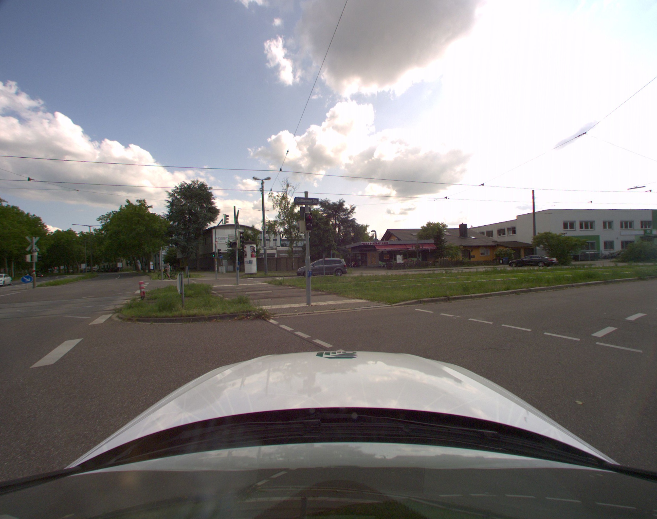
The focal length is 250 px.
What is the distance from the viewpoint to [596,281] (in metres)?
10.9

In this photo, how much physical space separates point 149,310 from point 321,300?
17.4 feet

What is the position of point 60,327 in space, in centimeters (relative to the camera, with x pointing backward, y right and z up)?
(-617, -686, -171)

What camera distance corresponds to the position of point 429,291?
374 inches

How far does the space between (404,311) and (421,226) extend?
3819cm

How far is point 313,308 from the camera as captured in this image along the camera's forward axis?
24.1ft

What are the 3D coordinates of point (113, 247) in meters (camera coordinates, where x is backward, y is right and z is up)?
(-54.46, -48.70, 2.35)

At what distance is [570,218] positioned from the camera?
44.6 meters

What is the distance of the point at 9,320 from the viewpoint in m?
7.27

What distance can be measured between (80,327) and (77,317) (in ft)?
6.79

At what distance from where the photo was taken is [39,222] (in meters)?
62.4

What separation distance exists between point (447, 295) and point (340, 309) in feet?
12.3

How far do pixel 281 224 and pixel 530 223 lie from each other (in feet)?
155

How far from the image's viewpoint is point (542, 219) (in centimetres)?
4532

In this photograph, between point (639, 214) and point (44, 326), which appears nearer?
point (44, 326)

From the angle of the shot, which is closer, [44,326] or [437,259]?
[44,326]

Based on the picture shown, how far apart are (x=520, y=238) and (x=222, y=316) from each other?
59876 millimetres

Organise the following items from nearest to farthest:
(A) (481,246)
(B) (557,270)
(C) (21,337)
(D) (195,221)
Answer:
(C) (21,337)
(B) (557,270)
(A) (481,246)
(D) (195,221)

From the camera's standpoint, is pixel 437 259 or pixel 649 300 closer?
pixel 649 300

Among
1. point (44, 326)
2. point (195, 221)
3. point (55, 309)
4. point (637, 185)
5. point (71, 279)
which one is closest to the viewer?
point (44, 326)

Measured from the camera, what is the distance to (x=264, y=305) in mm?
8104

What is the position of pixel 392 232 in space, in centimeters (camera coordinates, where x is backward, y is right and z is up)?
(-4896, 1182, 514)

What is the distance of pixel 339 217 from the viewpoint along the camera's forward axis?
62879mm
